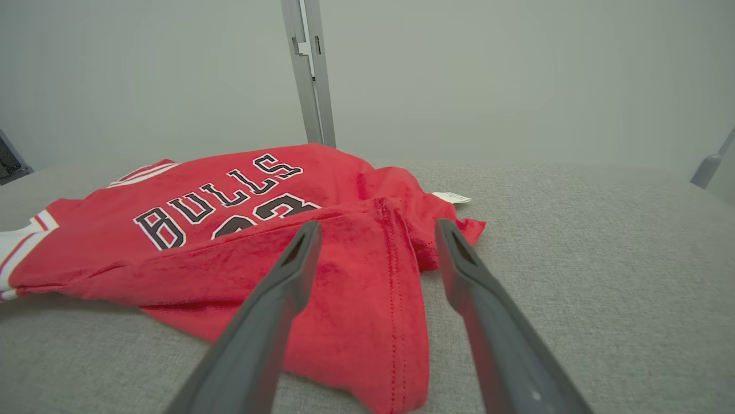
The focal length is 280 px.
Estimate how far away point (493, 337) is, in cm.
6.4
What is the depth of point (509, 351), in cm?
6.1
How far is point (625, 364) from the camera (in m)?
0.154
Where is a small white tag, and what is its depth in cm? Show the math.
Location: (455, 199)
Edge pixels: (433, 192), (466, 202)
Apparent size = √((466 − 433)² + (202 − 192)²) = 34 px
Actual size ≈ 3.3 cm
Distance = focal length × actual size ÷ apparent size = 280 × 3.3 ÷ 34 = 27.2 cm
